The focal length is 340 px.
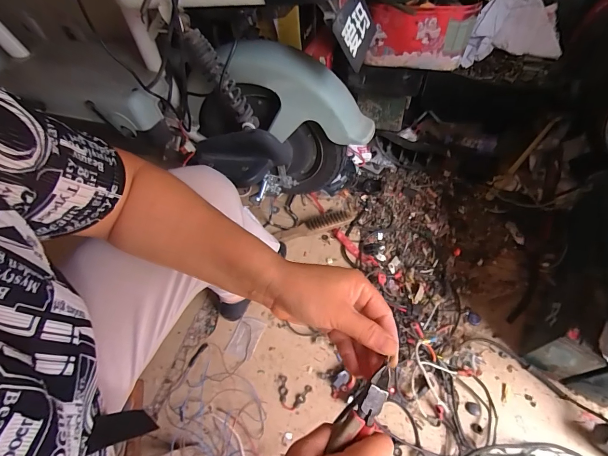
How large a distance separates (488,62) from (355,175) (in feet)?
1.57

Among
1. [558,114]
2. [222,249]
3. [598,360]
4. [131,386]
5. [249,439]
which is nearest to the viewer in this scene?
[222,249]

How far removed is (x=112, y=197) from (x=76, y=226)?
0.04 meters

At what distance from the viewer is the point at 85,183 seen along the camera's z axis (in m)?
0.29

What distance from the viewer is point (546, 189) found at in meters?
0.90

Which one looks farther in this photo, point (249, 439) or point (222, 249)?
point (249, 439)

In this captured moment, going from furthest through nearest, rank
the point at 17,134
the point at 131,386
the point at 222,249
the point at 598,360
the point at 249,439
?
the point at 249,439 > the point at 598,360 > the point at 131,386 > the point at 222,249 > the point at 17,134

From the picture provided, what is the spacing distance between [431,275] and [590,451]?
1.403 feet

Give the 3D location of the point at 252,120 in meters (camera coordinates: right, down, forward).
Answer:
(-0.108, -0.227, 0.705)

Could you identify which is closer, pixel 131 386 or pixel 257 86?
pixel 131 386

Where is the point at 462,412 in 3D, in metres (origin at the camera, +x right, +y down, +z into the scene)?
(0.323, 0.377, 0.684)

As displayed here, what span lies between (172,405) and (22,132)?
2.194 ft

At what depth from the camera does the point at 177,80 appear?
821 mm

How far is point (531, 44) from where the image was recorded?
0.89 metres

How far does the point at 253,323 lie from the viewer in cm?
80.7

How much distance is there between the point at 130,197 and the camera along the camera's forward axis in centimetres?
33.2

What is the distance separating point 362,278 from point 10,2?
138.1 cm

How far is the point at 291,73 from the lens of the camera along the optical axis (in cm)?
63.4

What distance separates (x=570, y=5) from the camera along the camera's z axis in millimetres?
843

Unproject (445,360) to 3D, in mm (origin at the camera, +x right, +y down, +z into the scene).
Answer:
(306, 286, 725)

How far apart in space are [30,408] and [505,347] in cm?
82.3

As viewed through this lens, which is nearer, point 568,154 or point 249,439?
point 249,439

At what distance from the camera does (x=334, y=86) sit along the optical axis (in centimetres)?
66.5
